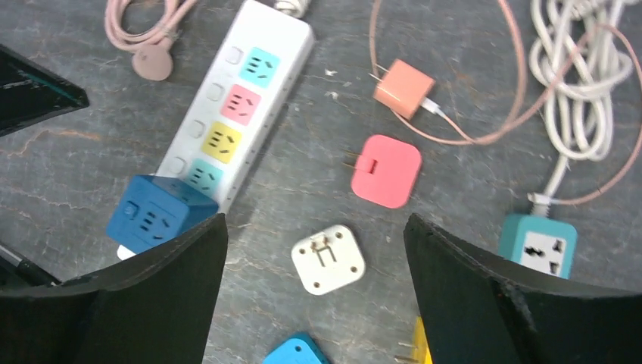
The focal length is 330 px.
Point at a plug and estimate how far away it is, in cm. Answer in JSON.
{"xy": [538, 239], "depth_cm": 28.6}
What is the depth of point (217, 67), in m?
0.332
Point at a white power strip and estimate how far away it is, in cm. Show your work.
Position in the image: (266, 47)
Opposite edges: (201, 85), (273, 122)
Size in pixels = √((273 - 201)² + (122 - 85)²) = 81 px
Physical size ≈ 8.2 cm
Depth = focal length · physical size / size in pixels = 330 · 8.2 / 81 = 33.4 cm
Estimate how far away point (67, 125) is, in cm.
38.5
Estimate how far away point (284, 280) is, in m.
0.343
